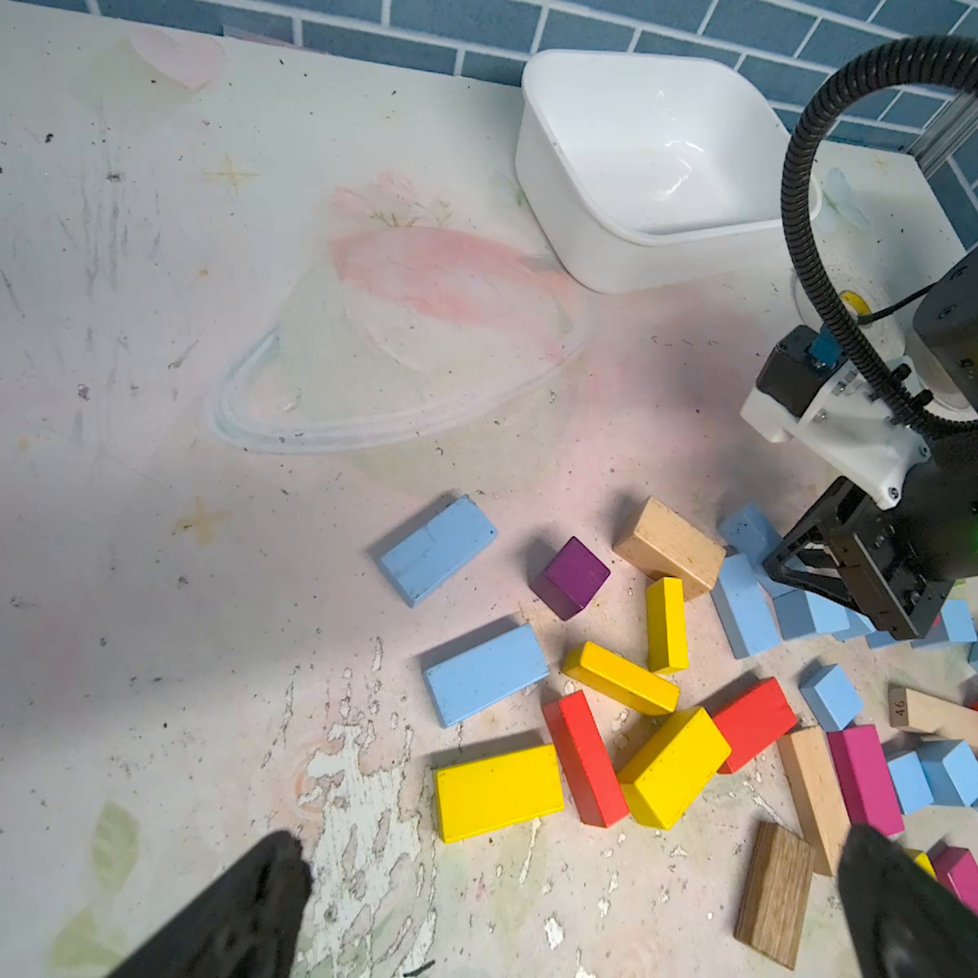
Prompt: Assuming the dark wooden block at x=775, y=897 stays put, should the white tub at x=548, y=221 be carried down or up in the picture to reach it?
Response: Down

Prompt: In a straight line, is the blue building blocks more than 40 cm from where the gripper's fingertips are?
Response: Nope

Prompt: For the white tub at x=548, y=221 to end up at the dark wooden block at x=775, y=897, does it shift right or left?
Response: Right

